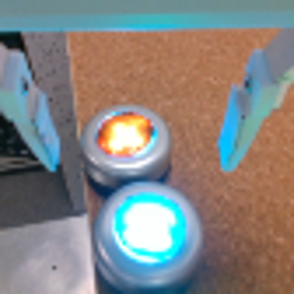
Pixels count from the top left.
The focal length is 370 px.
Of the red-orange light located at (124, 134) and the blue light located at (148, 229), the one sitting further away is the red-orange light.
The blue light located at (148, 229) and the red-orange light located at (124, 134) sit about 3 inches from each other.
